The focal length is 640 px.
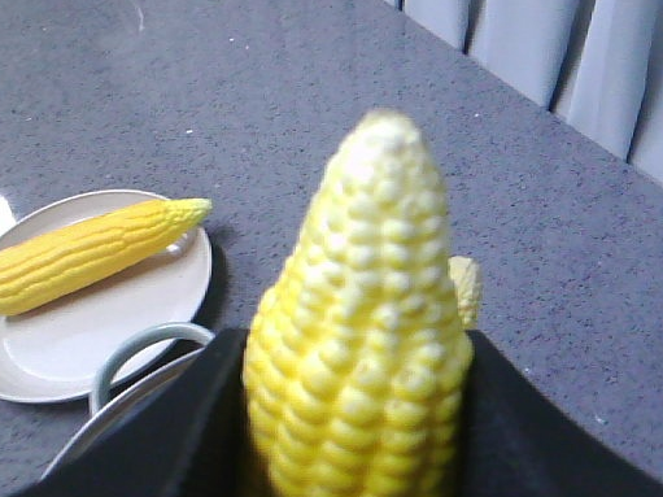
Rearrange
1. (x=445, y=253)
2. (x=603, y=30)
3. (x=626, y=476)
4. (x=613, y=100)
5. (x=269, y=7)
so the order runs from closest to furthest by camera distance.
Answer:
(x=626, y=476), (x=445, y=253), (x=603, y=30), (x=613, y=100), (x=269, y=7)

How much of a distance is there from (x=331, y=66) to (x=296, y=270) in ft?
2.075

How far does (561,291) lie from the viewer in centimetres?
47.1

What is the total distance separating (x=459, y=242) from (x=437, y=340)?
0.432 meters

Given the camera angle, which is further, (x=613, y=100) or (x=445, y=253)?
(x=613, y=100)

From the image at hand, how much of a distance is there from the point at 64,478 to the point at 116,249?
43.9 centimetres

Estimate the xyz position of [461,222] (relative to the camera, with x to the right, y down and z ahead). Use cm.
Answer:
(10.7, -2.1, 52.6)

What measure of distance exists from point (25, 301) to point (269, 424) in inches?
17.67

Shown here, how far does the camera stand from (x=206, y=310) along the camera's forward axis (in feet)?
1.608

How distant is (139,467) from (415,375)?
37 mm

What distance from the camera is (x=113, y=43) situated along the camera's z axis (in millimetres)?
774

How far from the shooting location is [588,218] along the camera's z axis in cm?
51.3

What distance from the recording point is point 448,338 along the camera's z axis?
9.5 centimetres

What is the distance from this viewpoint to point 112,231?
49.1 cm

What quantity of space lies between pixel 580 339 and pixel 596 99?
0.687 ft

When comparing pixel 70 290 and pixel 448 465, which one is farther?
pixel 70 290

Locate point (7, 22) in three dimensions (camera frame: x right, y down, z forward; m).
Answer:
(-0.418, -0.292, 0.836)

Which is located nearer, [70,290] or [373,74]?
[70,290]

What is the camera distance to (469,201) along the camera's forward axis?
54.0 cm

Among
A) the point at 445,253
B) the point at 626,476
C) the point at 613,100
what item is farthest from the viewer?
the point at 613,100

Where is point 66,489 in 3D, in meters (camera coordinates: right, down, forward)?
(-0.027, 0.025, 0.070)

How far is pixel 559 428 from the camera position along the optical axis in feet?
0.278

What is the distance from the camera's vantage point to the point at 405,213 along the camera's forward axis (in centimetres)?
8.8
